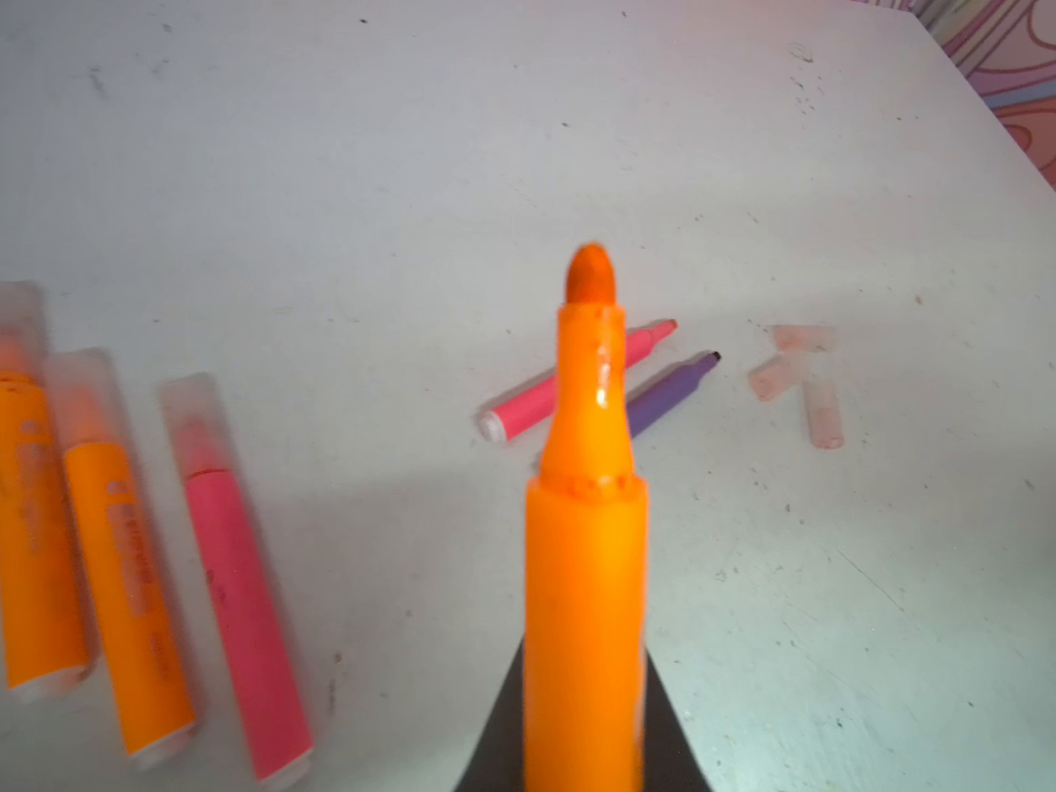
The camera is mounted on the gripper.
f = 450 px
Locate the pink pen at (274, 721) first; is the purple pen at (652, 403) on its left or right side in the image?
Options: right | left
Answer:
right
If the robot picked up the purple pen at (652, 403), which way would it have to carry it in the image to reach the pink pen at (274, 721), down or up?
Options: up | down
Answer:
down
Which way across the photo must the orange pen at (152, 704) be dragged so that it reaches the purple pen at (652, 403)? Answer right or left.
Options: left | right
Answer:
right
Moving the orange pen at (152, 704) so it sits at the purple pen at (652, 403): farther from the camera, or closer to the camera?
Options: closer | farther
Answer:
farther
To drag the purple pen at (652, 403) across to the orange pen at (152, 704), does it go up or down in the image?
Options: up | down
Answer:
down
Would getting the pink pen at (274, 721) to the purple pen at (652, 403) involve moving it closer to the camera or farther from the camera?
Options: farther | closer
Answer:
farther
